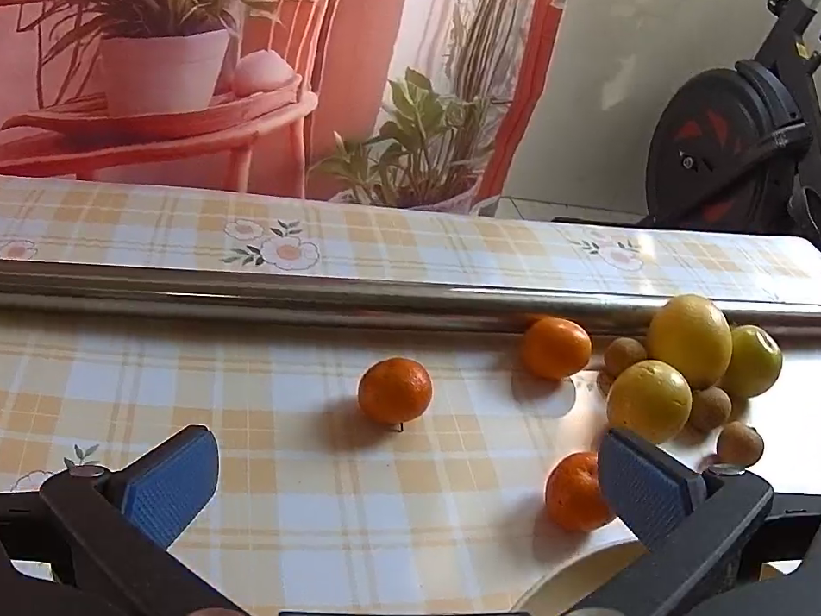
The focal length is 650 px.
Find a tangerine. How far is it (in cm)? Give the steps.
Position in the image: (393, 388)
Opposite edges: (368, 419), (422, 365)
Size in pixels = √((422 − 368)² + (419 − 365)²) = 76 px
Real size ≈ 3.6 cm
Distance = focal length × real size ÷ size in pixels = 650 × 3.6 ÷ 76 = 30.8 cm
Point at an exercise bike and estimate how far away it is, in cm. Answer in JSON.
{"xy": [805, 128], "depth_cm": 102.2}
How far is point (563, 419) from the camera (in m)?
0.339
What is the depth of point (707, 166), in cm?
127.2
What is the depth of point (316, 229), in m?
0.445
